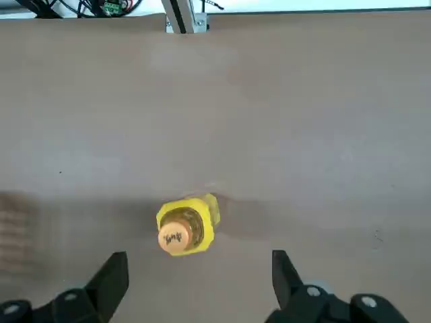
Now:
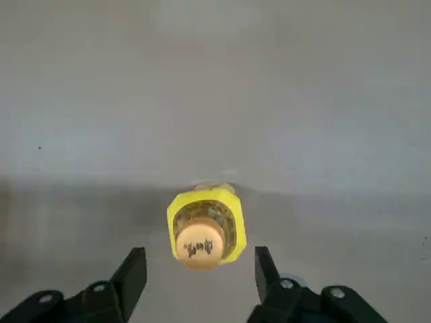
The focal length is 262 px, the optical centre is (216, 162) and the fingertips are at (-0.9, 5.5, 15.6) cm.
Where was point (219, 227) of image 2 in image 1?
[188, 225]
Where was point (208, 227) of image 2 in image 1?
[179, 224]
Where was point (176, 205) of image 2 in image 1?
[162, 212]
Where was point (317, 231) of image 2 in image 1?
[288, 229]
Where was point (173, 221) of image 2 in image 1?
[159, 222]
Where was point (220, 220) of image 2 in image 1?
[192, 220]
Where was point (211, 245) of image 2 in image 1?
[180, 236]
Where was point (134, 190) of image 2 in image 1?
[135, 202]
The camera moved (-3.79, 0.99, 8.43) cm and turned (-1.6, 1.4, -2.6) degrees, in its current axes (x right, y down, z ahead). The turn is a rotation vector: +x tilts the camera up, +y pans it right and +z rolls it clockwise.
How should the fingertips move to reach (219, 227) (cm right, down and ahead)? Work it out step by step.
Match in image 1: (188, 225)
Lens distortion: small
Without the rotation = (188, 225) rotated by (1.6, -1.4, 2.6) degrees = (179, 216)
Disparity in x = 179 - 219 = -40 px
Pixels from centre = 179 - 216 = -37 px
Depth = (focal length * move right - pixels from centre * move ahead) / disparity = (262 * (-3.79) - (-37) * 8.43) / (-40) = (-992.98 - (-311.91)) / (-40) = -681.07 / (-40) = 17.0 cm
Right of the camera = (x - centre x) * depth / focal length = (219 - 216) * 17.0 / 262 = 0.2 cm
Down from the camera = (y - centre y) * depth / focal length = (227 - 162) * 17.0 / 262 = 4.2 cm
Offset = (right, down, depth) - fingertips = (0.2, 4.2, 17.0) - (-0.9, 5.5, 15.6) = (1.1, -1.3, 1.4) cm
Would the fingertips close on that exact spot? no
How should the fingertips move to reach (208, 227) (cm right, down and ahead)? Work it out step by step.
Match in image 1: (179, 224)
Lens distortion: small
Without the rotation = (179, 224) rotated by (1.6, -1.4, 2.6) degrees = (170, 215)
Disparity in x = 170 - 208 = -38 px
Pixels from centre = 170 - 216 = -46 px
Depth = (focal length * move right - pixels from centre * move ahead) / disparity = (262 * (-3.79) - (-46) * 8.43) / (-38) = (-992.98 - (-387.78)) / (-38) = -605.2 / (-38) = 15.9 cm
Right of the camera = (x - centre x) * depth / focal length = (208 - 216) * 15.9 / 262 = -0.5 cm
Down from the camera = (y - centre y) * depth / focal length = (227 - 162) * 15.9 / 262 = 3.9 cm
Offset = (right, down, depth) - fingertips = (-0.5, 3.9, 15.9) - (-0.9, 5.5, 15.6) = (0.4, -1.6, 0.3) cm
Would the fingertips close on that exact spot? maybe
